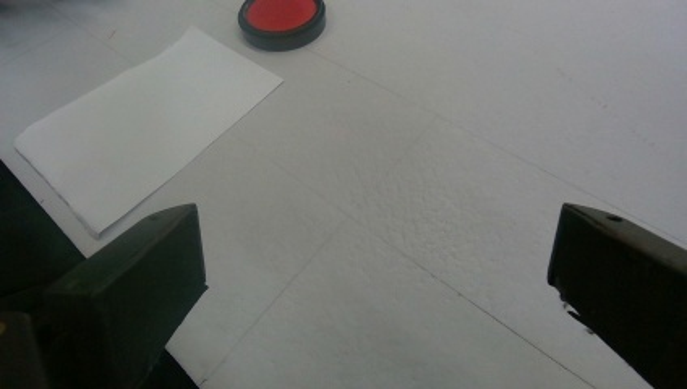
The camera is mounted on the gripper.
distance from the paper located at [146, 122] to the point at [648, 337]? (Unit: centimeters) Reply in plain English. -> 26.9 cm
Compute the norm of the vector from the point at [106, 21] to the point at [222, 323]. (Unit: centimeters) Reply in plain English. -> Around 28.6 cm, point to point.
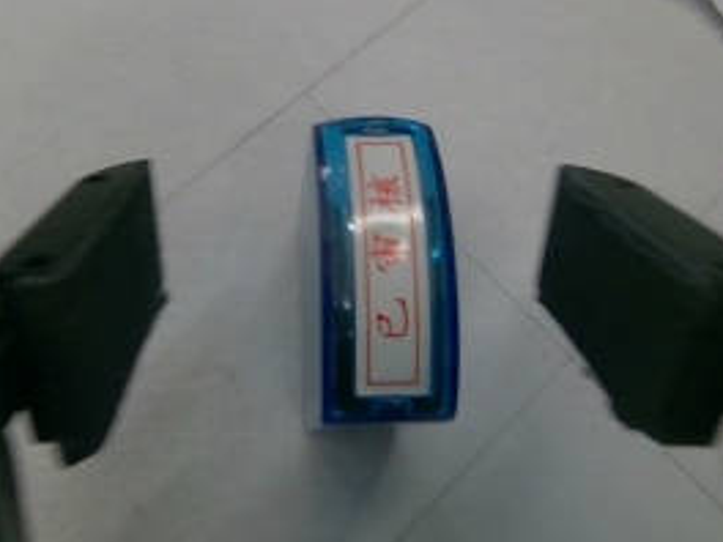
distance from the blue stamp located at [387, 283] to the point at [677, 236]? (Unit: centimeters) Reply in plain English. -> 4.0 cm
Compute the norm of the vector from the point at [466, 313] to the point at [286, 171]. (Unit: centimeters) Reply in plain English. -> Around 5.5 cm, point to point.
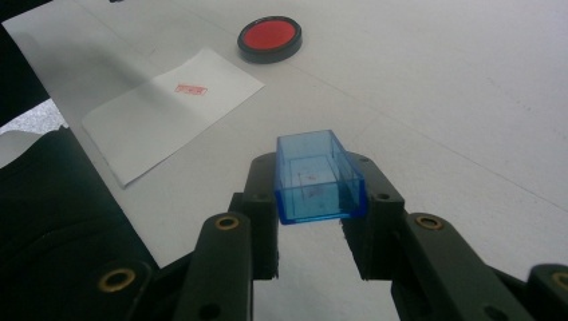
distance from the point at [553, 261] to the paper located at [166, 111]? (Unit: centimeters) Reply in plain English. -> 30.4 cm
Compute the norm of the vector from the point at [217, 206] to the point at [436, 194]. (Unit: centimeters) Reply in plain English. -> Around 15.0 cm, point to point.
